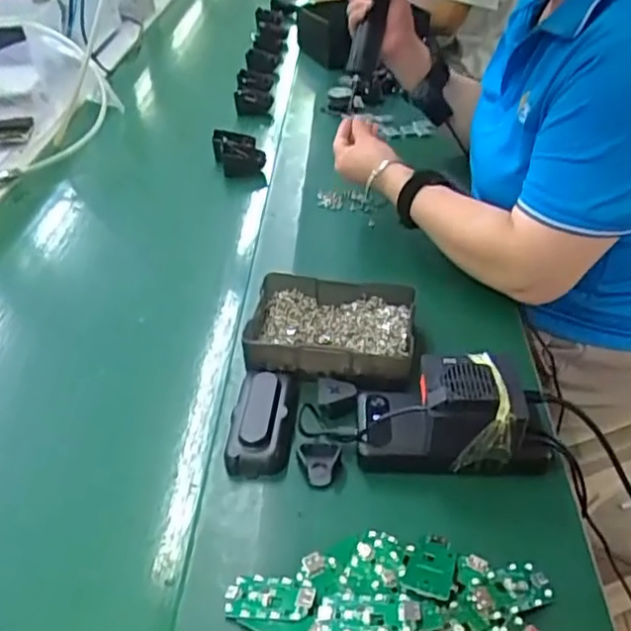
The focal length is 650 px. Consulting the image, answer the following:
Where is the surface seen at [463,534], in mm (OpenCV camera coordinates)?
(111, 164, 490)

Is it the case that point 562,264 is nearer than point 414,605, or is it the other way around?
point 414,605

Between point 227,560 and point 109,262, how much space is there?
1.784ft

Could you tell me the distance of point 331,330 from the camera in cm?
67.4

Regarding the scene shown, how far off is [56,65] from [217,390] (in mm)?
913

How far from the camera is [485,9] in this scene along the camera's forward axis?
163.6cm

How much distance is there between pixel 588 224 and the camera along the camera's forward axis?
63.8 cm

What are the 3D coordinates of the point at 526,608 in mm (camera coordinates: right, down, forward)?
(143, 199, 444)

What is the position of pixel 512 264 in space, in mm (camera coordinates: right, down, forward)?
(205, -53, 682)

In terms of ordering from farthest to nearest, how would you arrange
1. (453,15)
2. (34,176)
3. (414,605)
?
(453,15) > (34,176) > (414,605)

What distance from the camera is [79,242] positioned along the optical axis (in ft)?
2.958

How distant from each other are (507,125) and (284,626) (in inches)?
23.31

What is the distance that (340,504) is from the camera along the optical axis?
0.516m

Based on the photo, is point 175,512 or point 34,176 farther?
point 34,176

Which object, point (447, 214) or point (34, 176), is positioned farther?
point (34, 176)

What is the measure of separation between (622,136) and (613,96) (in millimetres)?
40

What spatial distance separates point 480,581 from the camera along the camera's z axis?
0.451 meters

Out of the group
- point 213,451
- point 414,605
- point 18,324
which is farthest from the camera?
point 18,324

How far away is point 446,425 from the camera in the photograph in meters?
0.503

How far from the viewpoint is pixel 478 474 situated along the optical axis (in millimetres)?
537

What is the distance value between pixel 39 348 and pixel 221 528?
36.1 cm

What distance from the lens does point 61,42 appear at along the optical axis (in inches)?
45.63

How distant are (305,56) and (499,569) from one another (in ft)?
4.035
